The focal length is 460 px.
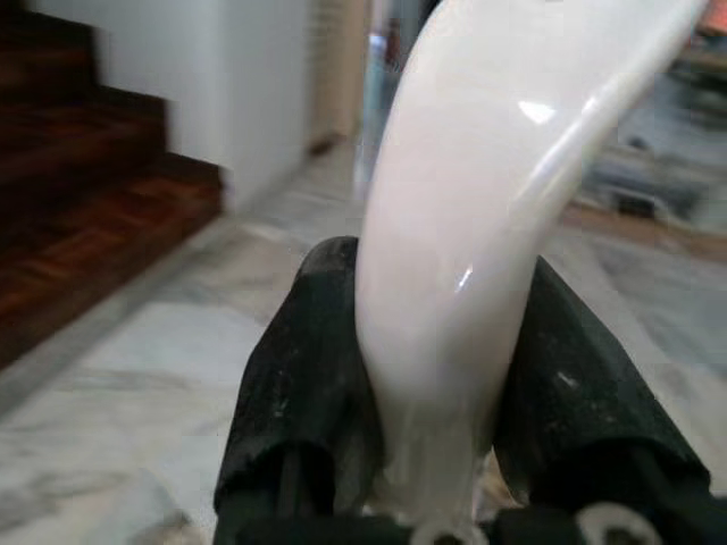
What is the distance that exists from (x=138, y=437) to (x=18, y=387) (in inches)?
9.73

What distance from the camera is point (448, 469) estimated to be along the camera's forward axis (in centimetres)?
6.7

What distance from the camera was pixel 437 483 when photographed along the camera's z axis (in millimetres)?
68

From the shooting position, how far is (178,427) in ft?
2.905

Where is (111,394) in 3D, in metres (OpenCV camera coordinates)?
(-0.506, 0.258, 0.921)

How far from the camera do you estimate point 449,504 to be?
70 mm

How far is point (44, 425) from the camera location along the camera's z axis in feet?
2.820

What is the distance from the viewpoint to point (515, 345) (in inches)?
2.38

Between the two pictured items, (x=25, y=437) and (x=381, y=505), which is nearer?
(x=381, y=505)

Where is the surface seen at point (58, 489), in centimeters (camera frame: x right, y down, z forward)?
(-52.7, 38.7, 79.4)

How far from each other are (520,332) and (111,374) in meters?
1.077

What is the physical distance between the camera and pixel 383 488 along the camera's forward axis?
6.8 cm

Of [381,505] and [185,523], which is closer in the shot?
[381,505]

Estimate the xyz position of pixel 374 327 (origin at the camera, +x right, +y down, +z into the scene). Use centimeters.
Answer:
(0.1, 0.8, 5.8)

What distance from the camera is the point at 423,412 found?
61 mm

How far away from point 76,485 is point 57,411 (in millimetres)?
156

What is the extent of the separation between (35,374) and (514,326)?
1087mm

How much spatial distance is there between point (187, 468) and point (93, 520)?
0.523 ft

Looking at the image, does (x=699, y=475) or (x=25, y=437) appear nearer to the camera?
(x=699, y=475)

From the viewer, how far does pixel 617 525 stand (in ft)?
0.219

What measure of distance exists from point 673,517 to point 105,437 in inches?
38.97
